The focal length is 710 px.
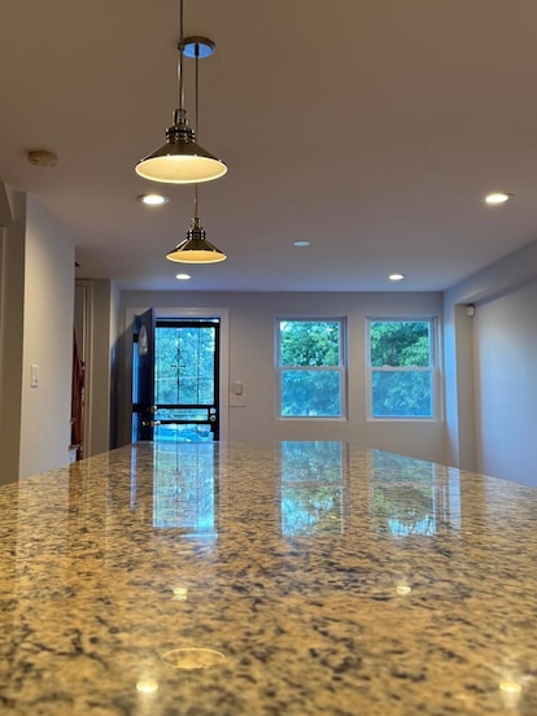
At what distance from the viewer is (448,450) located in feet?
23.9

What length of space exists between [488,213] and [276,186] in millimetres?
1405

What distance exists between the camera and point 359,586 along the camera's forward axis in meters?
0.68

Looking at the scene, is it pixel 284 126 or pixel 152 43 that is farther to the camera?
pixel 284 126

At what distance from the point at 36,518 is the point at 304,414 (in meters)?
6.31

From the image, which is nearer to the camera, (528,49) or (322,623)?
(322,623)

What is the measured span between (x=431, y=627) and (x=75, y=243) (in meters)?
4.78

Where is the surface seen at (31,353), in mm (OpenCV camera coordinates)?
(-1329, -26, 3930)

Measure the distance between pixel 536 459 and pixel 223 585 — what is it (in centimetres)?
534

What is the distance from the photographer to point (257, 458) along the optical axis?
2215mm

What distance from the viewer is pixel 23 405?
3.79 meters

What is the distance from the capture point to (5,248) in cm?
372

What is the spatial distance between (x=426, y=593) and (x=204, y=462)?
4.80 feet

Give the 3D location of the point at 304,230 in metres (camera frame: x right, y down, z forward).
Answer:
(0.23, -0.84, 4.64)

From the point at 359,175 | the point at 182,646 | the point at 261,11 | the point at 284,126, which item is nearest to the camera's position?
the point at 182,646

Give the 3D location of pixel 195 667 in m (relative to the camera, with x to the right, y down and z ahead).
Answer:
(-0.05, 0.21, 0.48)

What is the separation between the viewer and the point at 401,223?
4.52 metres

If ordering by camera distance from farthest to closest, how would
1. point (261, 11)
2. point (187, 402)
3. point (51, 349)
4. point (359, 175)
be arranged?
point (187, 402), point (51, 349), point (359, 175), point (261, 11)

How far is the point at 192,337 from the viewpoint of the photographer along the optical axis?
7.39 meters

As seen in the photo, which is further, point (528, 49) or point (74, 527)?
point (528, 49)

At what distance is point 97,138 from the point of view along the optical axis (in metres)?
3.03

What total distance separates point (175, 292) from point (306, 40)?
505cm

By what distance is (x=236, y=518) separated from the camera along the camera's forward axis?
1.09m
